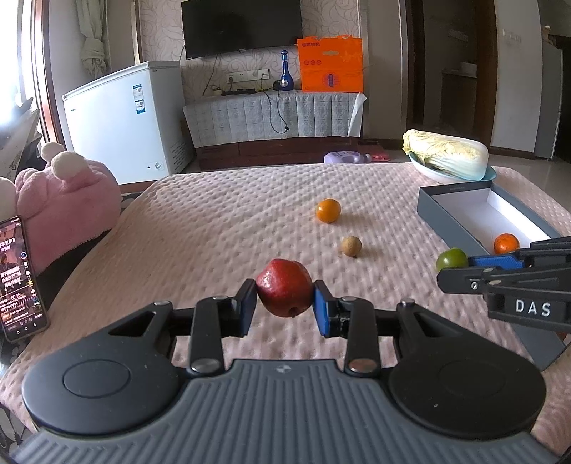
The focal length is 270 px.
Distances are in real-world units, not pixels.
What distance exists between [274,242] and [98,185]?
11.44 inches

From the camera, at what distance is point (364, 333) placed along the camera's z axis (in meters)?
0.077

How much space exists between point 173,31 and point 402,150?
219.0 centimetres

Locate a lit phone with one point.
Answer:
(20, 278)

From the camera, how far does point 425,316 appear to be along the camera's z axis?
84 millimetres

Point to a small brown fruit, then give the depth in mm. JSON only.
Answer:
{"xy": [350, 246], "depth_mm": 299}

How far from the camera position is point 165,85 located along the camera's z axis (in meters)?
1.520

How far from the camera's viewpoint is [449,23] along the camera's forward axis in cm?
216.2

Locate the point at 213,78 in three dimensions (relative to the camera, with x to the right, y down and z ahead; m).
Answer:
(-0.581, -1.175, 1.875)

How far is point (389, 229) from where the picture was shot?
348mm

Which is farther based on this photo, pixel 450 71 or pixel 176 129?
pixel 450 71

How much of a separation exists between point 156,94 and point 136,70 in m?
0.222

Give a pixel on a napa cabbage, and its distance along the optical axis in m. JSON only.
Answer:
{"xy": [446, 155], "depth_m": 0.452}

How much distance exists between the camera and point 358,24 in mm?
1592

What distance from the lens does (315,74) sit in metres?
1.507

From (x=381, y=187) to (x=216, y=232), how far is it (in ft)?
0.956

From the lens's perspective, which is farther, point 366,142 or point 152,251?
point 366,142

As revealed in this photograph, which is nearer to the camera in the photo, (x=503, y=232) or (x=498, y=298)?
(x=498, y=298)

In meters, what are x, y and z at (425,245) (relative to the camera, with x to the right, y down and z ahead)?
(0.180, 0.028, 0.310)

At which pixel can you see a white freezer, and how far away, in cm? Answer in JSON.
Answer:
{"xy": [125, 118], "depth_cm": 142.9}

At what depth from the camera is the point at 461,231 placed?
0.268m

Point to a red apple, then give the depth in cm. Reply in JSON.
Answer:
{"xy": [284, 292], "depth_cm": 14.3}
